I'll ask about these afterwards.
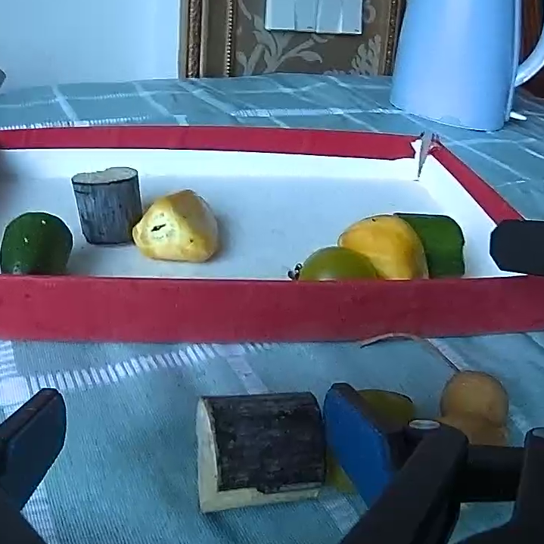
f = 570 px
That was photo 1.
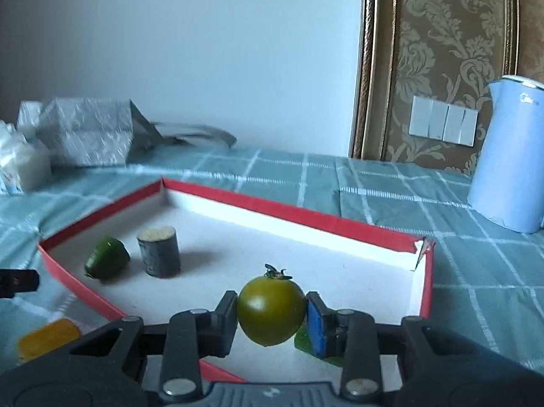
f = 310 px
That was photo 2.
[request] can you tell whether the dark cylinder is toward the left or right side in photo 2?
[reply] left
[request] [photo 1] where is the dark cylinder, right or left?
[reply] left
